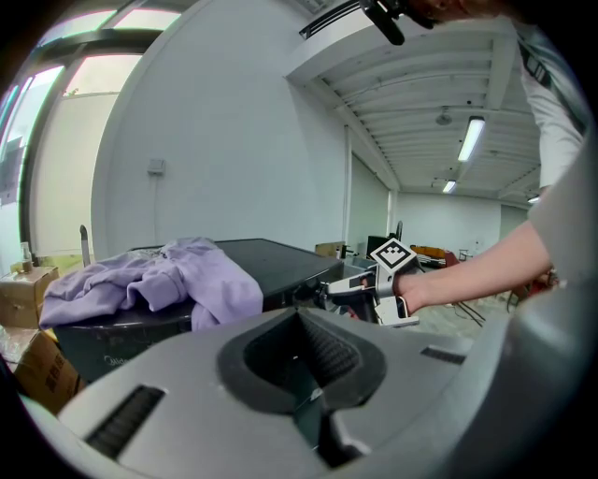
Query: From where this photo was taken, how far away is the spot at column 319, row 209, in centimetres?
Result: about 144.1 centimetres
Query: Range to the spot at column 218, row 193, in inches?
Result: about 29.8 inches
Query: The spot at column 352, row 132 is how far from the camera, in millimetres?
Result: about 1733 millimetres
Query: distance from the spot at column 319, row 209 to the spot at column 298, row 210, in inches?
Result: about 11.8 inches
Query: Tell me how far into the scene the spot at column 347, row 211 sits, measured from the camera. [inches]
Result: about 71.6 inches
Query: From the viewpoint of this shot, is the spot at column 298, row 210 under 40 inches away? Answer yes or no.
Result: no
